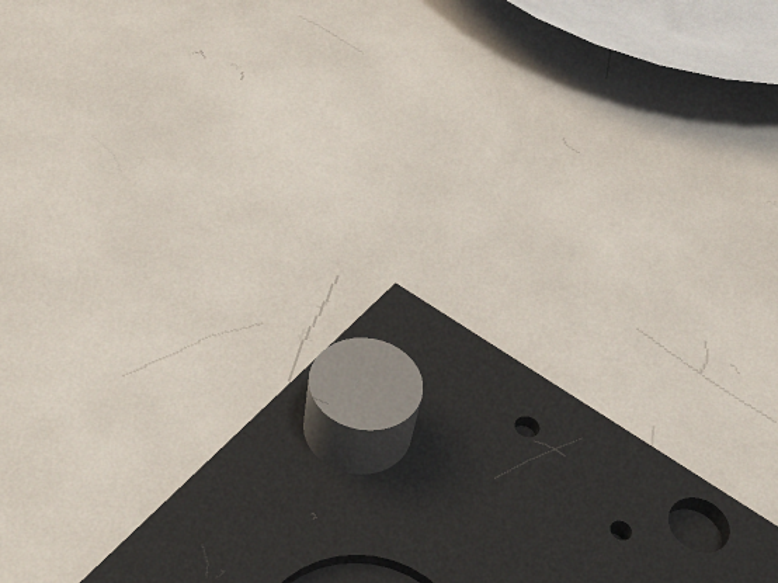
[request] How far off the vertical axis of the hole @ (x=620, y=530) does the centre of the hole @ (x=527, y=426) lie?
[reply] 3.5 centimetres
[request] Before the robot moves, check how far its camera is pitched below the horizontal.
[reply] 48°
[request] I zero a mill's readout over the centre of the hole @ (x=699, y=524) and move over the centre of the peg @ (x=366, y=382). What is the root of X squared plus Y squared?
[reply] 8.6 centimetres
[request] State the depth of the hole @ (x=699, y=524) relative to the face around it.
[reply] 0.6 centimetres
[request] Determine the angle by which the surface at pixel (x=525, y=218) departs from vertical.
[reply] 90°
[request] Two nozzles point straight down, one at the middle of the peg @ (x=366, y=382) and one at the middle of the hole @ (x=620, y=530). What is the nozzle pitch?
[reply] 6.8 centimetres
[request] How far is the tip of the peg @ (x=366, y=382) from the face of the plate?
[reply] 1.9 centimetres
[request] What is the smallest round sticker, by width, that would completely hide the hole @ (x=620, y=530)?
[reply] 0.5 centimetres
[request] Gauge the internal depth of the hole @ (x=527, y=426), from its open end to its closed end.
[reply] 0.4 centimetres
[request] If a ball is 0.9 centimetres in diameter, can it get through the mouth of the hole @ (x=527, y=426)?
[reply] no
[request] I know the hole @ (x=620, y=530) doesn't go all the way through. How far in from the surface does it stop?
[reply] 0.6 centimetres
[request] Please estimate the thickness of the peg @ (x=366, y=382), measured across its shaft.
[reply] 2.7 centimetres
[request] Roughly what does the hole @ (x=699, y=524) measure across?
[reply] 1.5 centimetres
